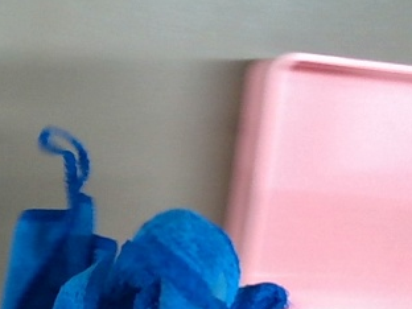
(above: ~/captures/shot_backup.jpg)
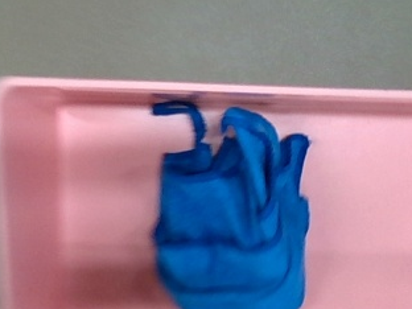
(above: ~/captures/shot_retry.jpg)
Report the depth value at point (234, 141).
Approx. 330 mm
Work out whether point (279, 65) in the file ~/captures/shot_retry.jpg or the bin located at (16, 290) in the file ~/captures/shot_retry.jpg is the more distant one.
Point (279, 65) in the file ~/captures/shot_retry.jpg
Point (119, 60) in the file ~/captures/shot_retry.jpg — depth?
Approx. 346 mm
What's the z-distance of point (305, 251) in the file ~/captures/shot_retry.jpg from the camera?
Approx. 364 mm
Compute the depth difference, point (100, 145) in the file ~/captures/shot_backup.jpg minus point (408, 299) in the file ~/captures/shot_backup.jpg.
Approx. -74 mm
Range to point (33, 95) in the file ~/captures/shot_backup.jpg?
Approx. 378 mm
